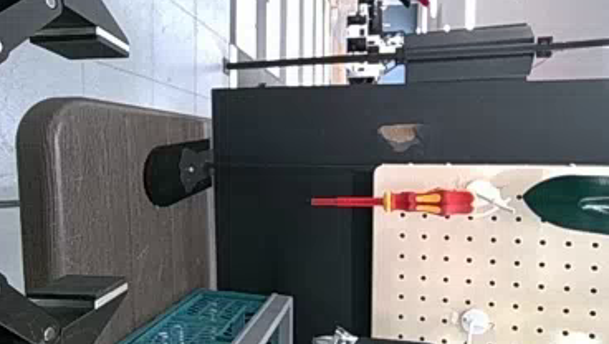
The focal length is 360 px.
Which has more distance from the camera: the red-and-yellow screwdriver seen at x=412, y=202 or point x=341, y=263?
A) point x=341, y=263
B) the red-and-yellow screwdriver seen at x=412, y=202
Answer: A
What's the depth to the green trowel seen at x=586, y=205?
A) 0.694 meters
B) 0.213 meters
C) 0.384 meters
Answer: C
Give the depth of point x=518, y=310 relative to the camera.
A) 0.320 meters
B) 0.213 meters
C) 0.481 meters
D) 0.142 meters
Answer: C
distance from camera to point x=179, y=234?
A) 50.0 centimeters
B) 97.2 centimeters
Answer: A
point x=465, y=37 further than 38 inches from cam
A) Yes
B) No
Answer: A
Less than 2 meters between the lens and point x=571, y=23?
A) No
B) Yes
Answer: A
